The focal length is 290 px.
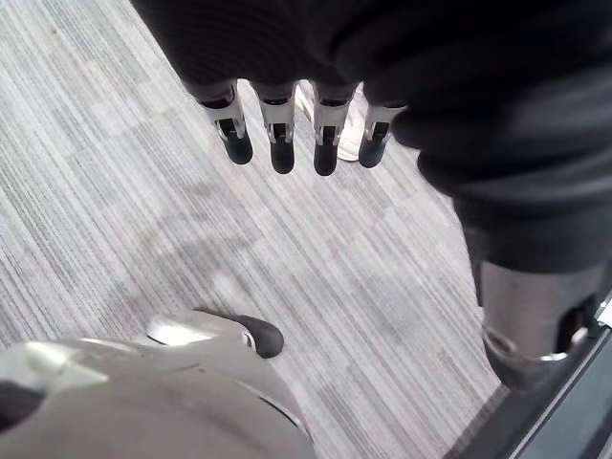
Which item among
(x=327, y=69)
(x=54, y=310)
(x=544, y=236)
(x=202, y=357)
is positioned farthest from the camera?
(x=54, y=310)

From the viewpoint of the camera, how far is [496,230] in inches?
2.66

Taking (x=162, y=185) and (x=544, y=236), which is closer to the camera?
(x=544, y=236)

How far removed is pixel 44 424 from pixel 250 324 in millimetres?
465

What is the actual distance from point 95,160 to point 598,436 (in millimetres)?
1078

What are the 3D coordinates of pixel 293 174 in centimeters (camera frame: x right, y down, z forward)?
(-4.9, -14.3, 65.5)

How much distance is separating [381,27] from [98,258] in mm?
635

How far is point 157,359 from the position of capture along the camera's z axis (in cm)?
16.2

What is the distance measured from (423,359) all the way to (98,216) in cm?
70.8

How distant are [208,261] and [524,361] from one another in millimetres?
560

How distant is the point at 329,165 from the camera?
0.604 feet

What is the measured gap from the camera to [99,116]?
1.931 ft

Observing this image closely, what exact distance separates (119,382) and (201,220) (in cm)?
49.6

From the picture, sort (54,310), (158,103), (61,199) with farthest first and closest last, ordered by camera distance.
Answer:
1. (158,103)
2. (61,199)
3. (54,310)

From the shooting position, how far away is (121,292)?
1.736ft

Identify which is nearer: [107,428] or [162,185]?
[107,428]

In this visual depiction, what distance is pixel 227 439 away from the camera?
124 mm

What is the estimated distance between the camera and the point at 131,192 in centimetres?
57.1

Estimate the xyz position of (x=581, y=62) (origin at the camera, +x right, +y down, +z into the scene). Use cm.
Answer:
(4.1, -2.7, 4.4)

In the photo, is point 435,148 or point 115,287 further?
point 115,287

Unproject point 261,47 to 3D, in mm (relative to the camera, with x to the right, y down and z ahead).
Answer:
(-14, -49, 75)

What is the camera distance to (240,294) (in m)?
0.574

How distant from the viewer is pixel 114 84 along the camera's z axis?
0.608m
